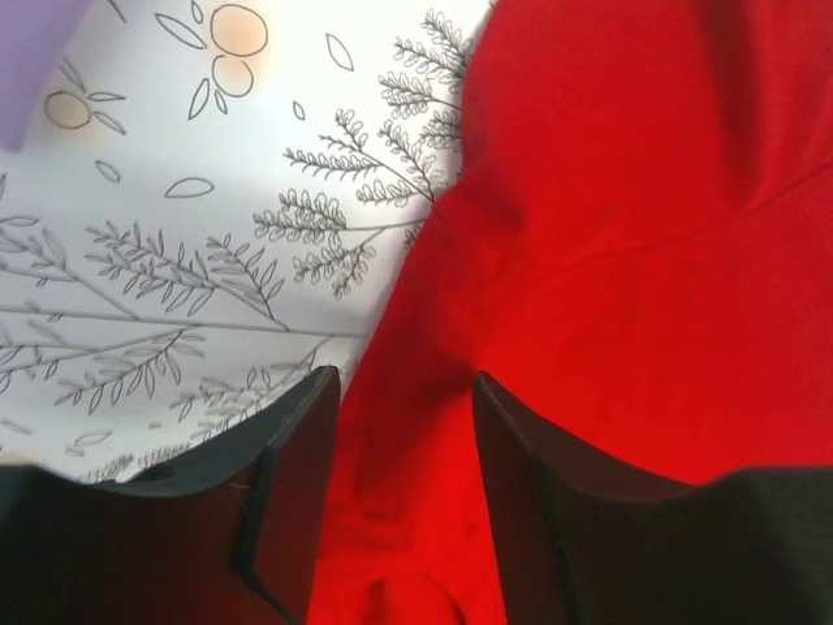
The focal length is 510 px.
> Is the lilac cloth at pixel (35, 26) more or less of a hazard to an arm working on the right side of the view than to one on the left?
Less
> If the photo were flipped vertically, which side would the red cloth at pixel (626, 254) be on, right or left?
Right
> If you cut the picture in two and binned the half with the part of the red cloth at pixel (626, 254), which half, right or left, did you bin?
Right
